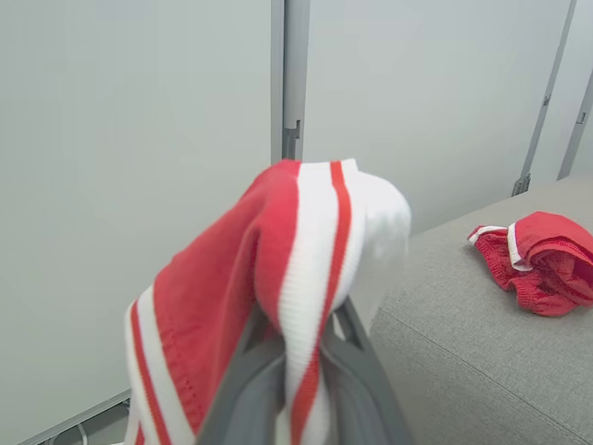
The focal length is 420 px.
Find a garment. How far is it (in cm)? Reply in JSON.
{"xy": [543, 255], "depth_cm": 47.2}
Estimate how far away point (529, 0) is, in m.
1.086
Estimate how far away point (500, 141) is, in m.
1.302
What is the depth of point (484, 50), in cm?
104.2
